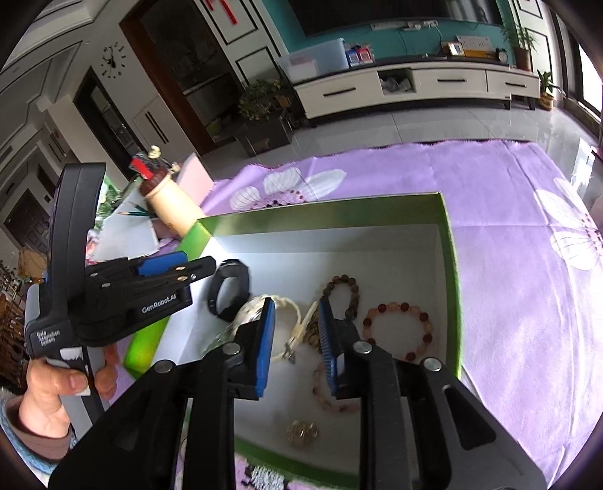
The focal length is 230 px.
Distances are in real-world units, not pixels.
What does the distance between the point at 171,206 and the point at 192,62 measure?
3.977m

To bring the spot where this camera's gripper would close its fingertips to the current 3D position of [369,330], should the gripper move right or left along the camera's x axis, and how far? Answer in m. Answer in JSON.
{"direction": "right", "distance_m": 0.060}

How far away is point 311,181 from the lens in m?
0.367

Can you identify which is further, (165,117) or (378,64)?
(165,117)

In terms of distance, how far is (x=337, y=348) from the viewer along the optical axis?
3.13 inches

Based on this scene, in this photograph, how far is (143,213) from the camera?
373 millimetres

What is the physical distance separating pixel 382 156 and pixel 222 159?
2.016 meters

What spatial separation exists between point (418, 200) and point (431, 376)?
0.145 m

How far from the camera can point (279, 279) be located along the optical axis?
259 mm

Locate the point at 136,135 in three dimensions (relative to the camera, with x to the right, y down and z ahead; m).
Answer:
(-2.126, -1.438, 2.256)

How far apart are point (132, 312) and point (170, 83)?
2.844 metres

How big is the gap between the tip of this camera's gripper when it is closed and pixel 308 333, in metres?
0.085

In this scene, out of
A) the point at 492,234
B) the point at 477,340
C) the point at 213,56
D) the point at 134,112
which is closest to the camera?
the point at 477,340

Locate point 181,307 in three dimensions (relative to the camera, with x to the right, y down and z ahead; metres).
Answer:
(-0.076, 0.040, 0.132)

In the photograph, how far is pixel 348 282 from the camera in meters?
0.222

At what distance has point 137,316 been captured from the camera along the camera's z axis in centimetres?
10.5

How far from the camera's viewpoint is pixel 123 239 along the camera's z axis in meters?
0.380

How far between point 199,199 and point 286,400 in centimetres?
43.8

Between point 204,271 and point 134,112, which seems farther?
point 134,112

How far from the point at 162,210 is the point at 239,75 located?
1.936 metres

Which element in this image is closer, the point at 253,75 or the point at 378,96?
the point at 378,96

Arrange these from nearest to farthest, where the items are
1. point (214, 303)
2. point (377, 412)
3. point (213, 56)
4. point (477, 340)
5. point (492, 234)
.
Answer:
point (377, 412) → point (477, 340) → point (492, 234) → point (214, 303) → point (213, 56)

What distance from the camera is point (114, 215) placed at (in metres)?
0.429

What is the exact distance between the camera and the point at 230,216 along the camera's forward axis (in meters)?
0.252

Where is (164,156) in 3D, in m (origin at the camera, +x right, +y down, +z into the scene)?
(-1.752, -1.155, 2.504)

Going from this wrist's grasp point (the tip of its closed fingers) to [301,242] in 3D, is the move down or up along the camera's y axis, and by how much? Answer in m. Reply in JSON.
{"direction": "up", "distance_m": 0.040}

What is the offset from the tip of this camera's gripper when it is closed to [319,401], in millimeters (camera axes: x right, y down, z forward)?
(16, 91, 29)
